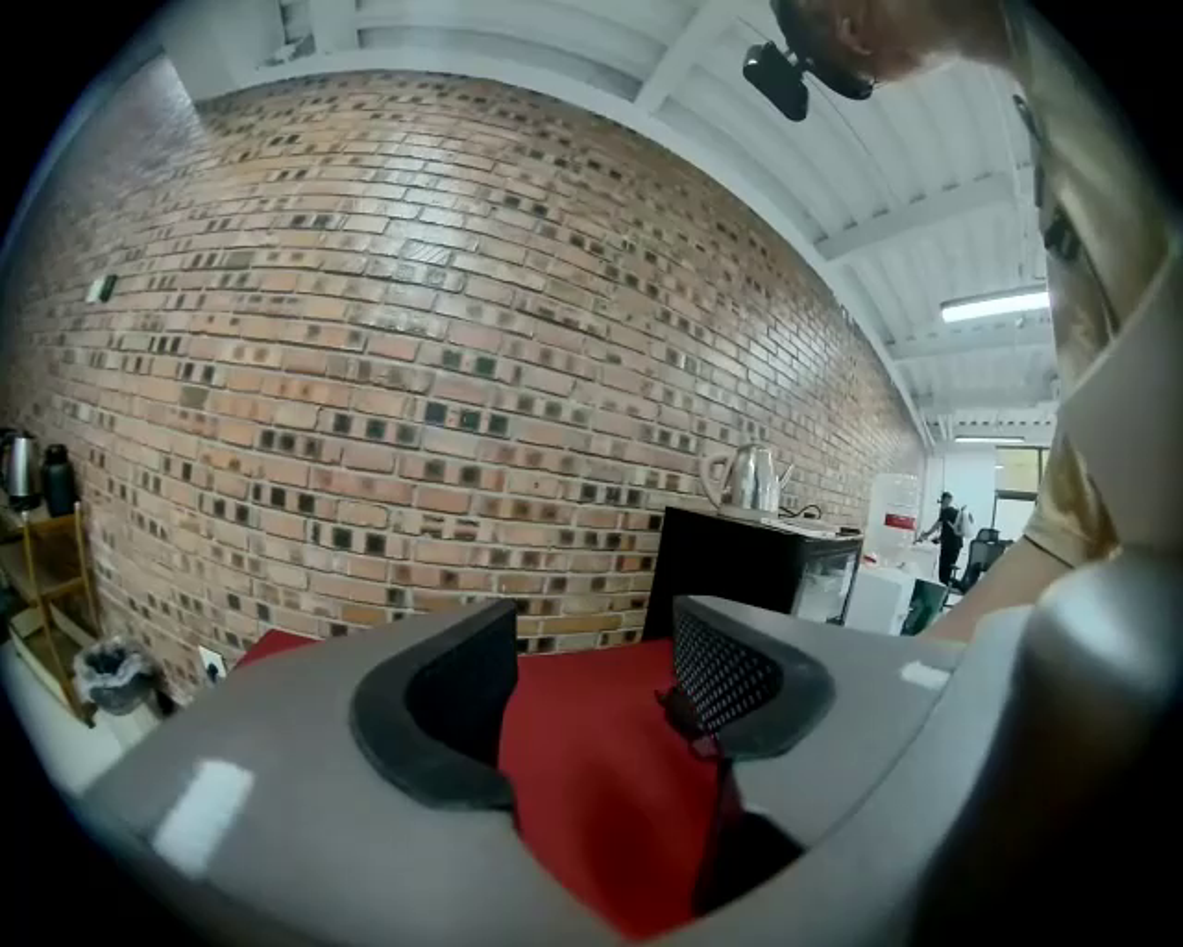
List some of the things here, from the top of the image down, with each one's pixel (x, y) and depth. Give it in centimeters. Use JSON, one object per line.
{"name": "silver kettle", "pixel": [751, 487], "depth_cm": 63.0}
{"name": "black cabinet", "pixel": [745, 563], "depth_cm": 48.9}

